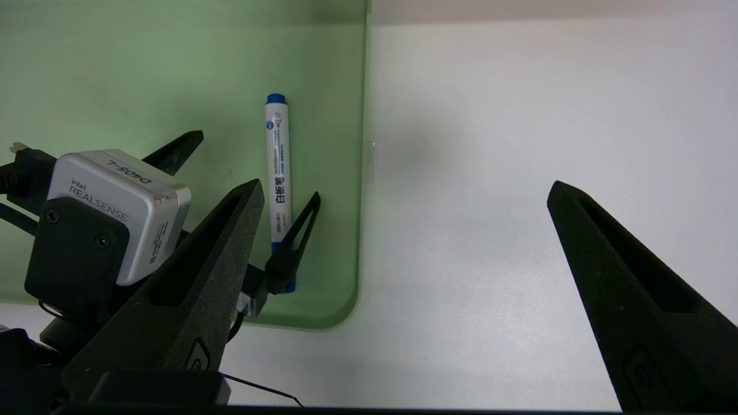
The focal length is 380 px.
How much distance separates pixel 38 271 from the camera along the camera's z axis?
6.03 inches

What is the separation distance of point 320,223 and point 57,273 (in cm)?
15.9

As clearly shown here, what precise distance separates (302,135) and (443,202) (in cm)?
11.6

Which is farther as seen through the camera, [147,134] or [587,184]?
[147,134]

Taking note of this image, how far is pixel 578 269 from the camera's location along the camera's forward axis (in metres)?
0.095

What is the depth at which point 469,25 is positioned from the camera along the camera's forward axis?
10.40 inches

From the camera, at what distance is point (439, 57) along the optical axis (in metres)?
0.268

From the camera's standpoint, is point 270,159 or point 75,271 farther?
point 270,159

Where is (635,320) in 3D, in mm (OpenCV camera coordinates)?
(51, 22, 72)

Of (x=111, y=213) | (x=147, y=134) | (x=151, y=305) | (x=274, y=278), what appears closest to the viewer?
(x=151, y=305)

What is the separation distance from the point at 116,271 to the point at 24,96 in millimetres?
282

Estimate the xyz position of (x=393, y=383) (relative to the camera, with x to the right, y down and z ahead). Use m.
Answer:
(0.016, 0.130, 0.279)

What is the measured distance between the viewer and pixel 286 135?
27.3 cm

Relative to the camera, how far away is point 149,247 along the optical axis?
5.97 inches

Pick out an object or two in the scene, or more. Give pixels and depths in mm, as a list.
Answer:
- green tray (115, 68): 303 mm

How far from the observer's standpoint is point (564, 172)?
0.845ft

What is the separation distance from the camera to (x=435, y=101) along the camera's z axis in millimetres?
269

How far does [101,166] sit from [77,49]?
24.5cm
